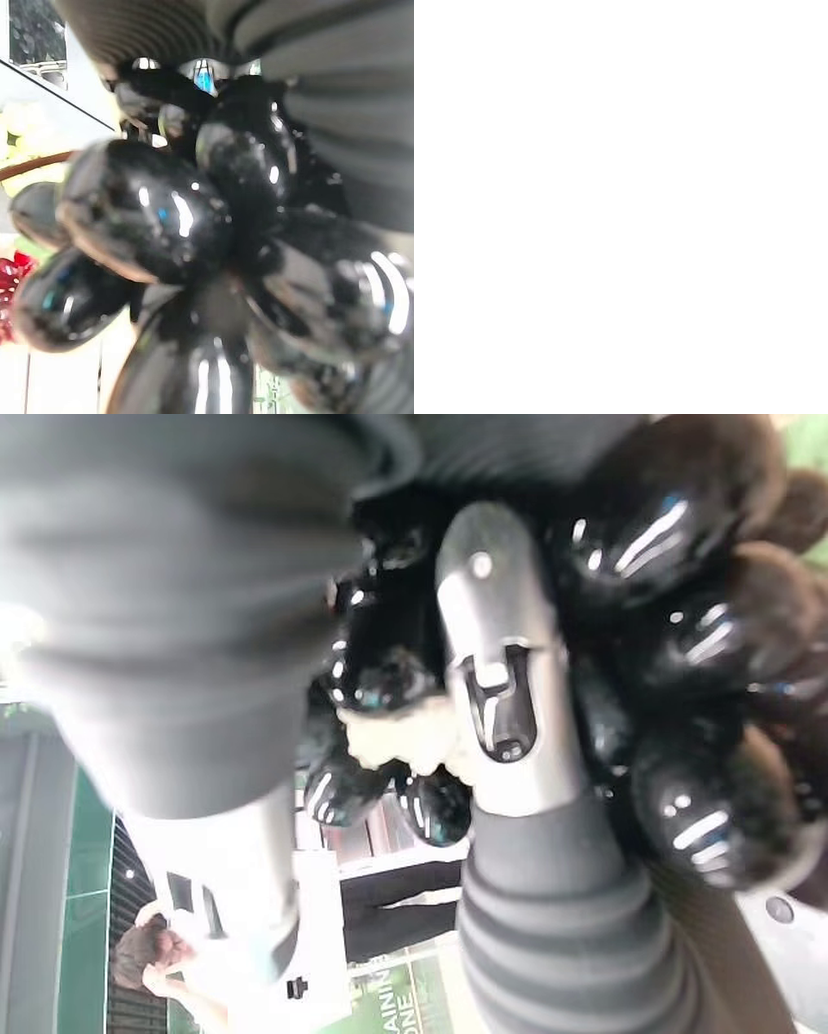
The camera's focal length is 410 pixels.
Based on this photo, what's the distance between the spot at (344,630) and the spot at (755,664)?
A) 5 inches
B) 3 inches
B
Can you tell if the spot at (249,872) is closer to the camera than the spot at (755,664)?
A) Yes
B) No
B
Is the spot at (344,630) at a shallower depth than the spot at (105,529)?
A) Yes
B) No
B
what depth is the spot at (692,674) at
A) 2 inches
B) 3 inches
B
